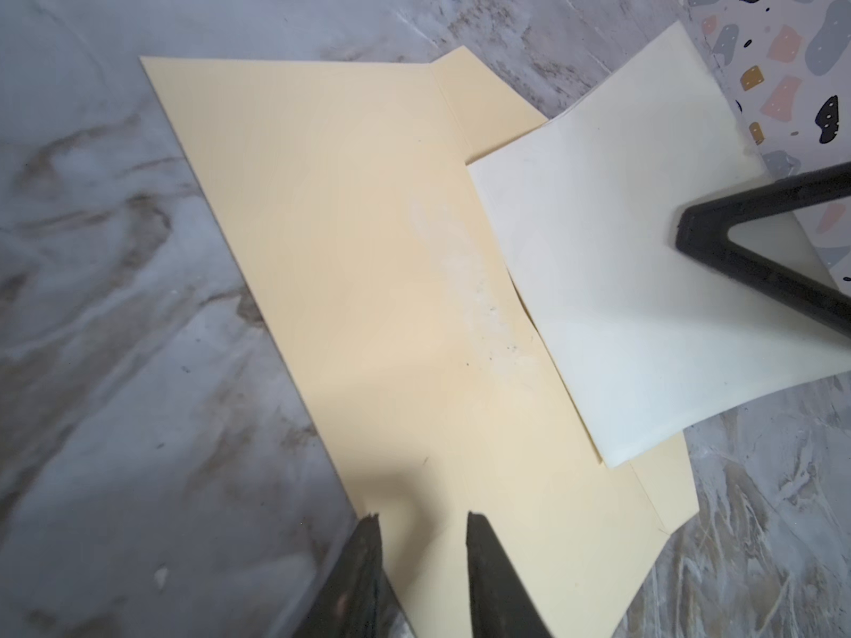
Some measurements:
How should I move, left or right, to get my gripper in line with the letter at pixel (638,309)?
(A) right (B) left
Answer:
(A)
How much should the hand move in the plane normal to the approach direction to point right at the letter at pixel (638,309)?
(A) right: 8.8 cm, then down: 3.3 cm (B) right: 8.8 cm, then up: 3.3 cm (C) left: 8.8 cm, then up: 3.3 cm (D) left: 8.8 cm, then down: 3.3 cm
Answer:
(B)
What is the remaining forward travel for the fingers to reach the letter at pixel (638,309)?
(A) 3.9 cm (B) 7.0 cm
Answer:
(B)
